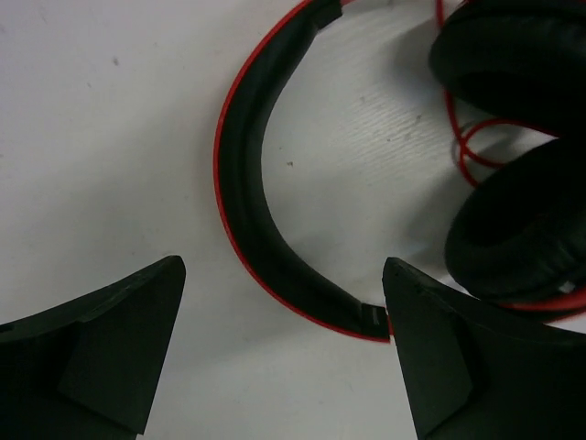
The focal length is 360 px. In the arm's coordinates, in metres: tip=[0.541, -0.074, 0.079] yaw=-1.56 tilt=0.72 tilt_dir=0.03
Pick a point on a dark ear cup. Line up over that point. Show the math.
Dark ear cup: at (515, 245)
Where the gripper would land: (287, 233)
Offset right in the picture ≈ 0.101 m
Offset up in the picture ≈ 0.007 m, ignoring height (the point only appears below the landing spot because of the viewpoint)
Picture right, in the arm's axes = (cos(yaw), sin(yaw)) = (cos(-1.56), sin(-1.56)) = (0.011, -1.000)
Picture up, in the arm's axes = (-sin(yaw), cos(yaw)) = (1.000, 0.011)
Move = offset right * picture right + offset up * picture up = 0.101 * (0.011, -1.000) + 0.007 * (1.000, 0.011) = (0.008, -0.101) m
Goal = tip + move = (0.541, -0.074) + (0.008, -0.101) = (0.549, -0.175) m
Length of the move = sqrt(0.008^2 + (-0.101)^2) = 0.101 m
Lined up before moving (within 0.02 m)? 0.101 >= 0.02, so no
